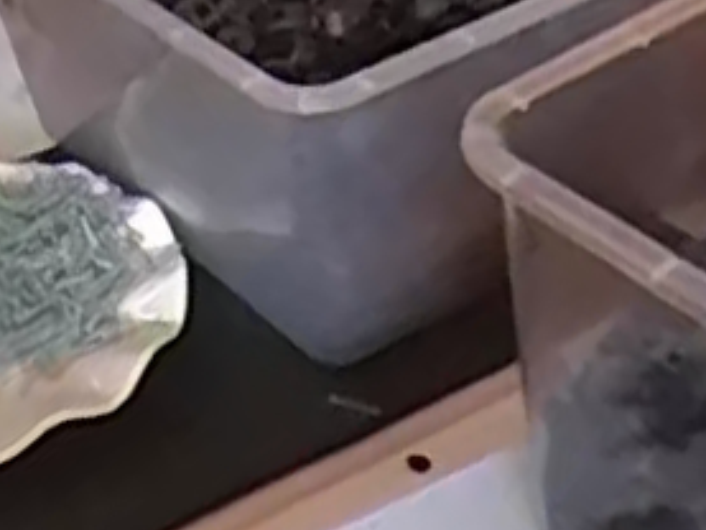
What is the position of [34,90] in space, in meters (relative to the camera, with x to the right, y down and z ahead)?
(-0.163, -0.090, 0.776)

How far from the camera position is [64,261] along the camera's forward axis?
627mm

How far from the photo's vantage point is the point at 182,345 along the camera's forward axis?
1.909 ft

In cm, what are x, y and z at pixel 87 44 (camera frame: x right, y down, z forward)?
(-12.1, -10.1, 69.1)

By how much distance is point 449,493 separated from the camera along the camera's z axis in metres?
0.473

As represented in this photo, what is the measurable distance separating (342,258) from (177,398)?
0.080m

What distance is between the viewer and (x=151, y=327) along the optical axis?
1.930ft

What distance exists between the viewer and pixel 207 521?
55.0 centimetres

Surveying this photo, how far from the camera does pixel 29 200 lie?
0.656m

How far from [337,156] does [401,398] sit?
104 millimetres

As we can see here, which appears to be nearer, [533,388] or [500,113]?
[500,113]

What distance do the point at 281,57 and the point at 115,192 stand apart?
0.154 meters

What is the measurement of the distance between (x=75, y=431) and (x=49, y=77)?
0.268 metres

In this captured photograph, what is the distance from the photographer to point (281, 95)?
50.3 cm

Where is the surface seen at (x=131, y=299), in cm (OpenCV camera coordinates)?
(-8.9, 1.4, 61.3)

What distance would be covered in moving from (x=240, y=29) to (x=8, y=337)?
167 mm

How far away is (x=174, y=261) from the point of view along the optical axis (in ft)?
2.048

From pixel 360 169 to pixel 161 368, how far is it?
10.7 cm

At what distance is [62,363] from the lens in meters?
0.603
